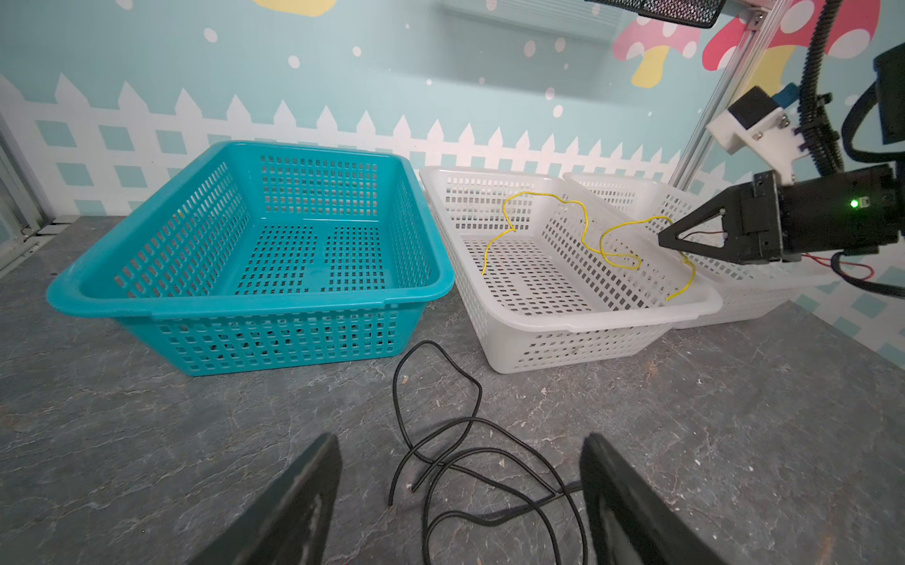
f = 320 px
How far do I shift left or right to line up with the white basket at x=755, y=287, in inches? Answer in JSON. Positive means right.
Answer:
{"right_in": 13.5}
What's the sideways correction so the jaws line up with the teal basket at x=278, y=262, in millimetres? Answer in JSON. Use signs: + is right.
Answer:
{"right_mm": -233}
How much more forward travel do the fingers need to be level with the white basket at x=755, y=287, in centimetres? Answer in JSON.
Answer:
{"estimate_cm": 25.1}
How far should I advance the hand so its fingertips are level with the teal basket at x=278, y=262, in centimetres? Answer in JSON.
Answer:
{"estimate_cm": 31.9}
